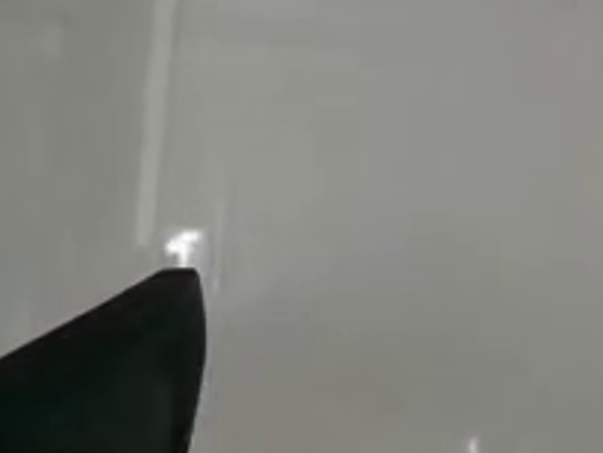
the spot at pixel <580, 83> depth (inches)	15.9
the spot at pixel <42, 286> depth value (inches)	15.3
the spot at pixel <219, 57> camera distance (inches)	15.7
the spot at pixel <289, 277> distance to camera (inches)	15.4
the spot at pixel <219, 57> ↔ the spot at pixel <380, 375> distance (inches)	5.7
